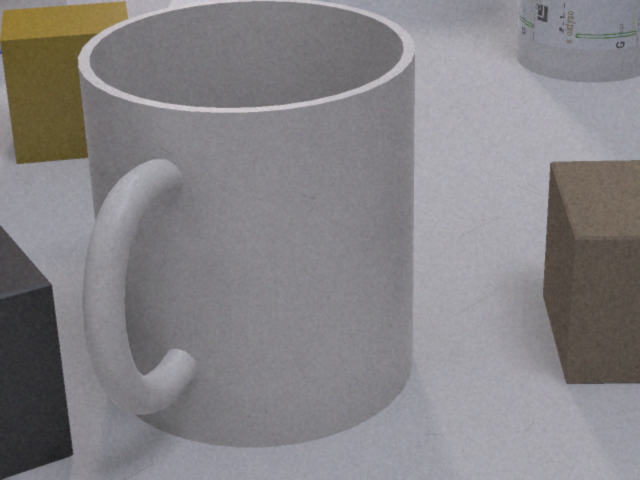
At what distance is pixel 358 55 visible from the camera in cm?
41.2

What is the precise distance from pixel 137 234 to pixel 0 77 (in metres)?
0.305

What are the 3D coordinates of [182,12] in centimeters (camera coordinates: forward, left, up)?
(41.4, 4.0, 6.7)

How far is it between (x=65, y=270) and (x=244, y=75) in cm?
10.1

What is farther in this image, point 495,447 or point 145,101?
point 495,447

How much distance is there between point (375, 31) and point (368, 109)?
0.182ft

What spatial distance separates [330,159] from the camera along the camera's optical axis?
353mm

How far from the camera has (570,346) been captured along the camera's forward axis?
403mm

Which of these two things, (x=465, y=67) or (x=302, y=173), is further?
(x=465, y=67)

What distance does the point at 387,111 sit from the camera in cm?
36.1

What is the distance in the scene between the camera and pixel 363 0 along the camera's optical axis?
737 mm

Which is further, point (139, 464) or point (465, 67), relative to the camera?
point (465, 67)

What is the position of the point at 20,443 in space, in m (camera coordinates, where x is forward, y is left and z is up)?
(0.373, 0.079, -0.054)

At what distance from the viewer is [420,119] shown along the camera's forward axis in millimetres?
591

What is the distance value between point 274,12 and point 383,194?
3.16 inches

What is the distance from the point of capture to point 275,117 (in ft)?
1.123

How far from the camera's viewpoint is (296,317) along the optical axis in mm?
369
